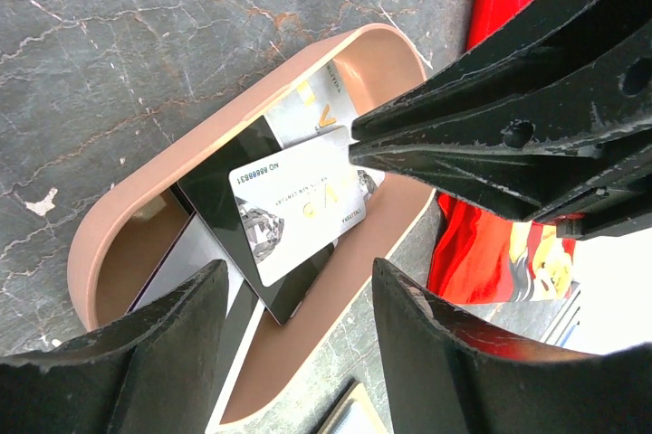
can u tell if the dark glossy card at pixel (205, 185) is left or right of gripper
left

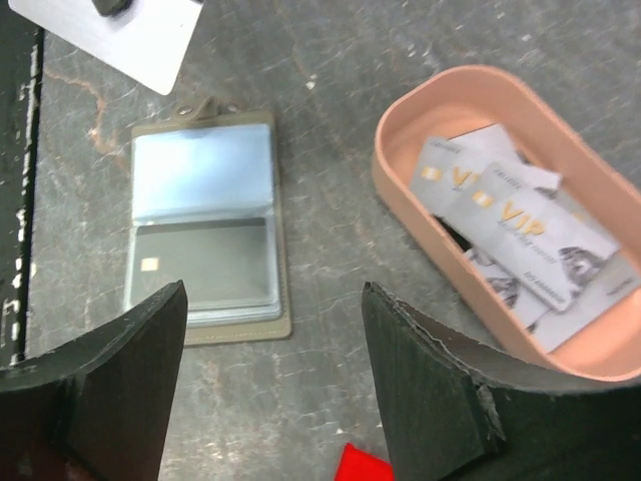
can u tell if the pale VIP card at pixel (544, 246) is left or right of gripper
right

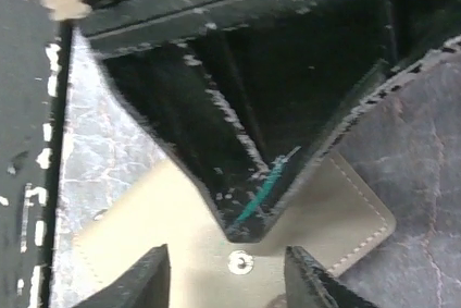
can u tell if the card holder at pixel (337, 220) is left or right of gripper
right

